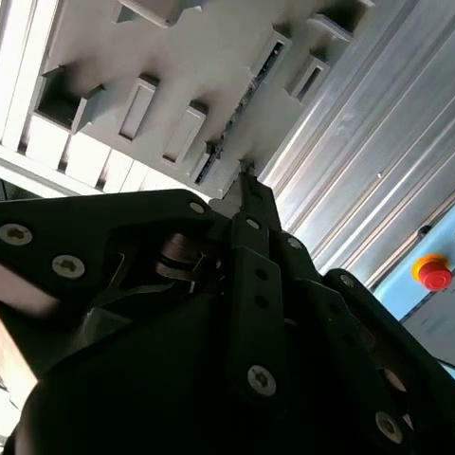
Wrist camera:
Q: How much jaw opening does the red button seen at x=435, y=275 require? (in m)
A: 0.028 meters
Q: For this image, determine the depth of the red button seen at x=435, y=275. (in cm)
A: 36.4 centimeters
